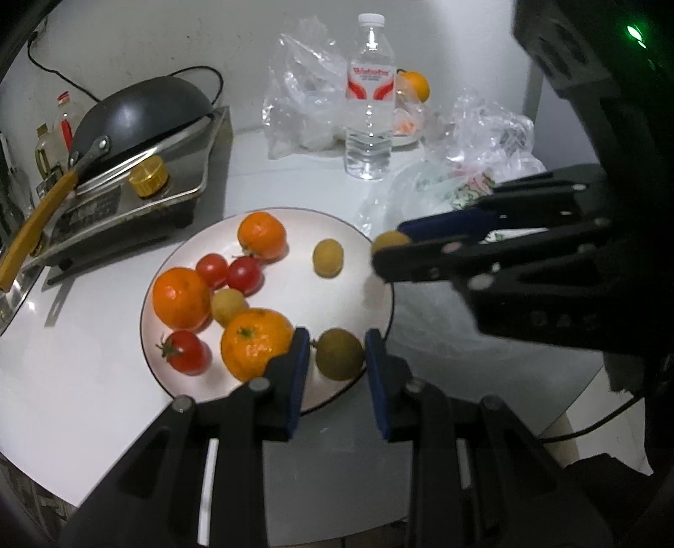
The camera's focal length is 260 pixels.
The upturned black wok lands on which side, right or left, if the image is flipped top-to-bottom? left
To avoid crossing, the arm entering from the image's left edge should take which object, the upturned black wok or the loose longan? the upturned black wok
